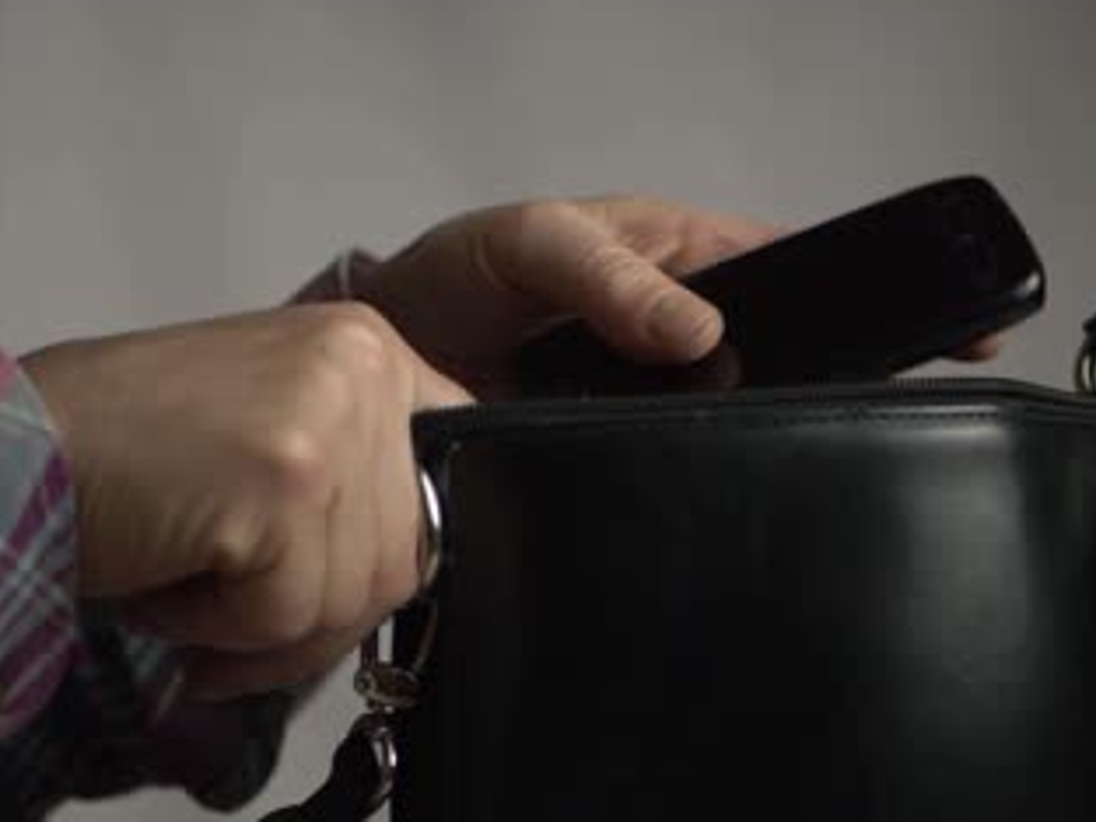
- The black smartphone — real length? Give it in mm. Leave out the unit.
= 118
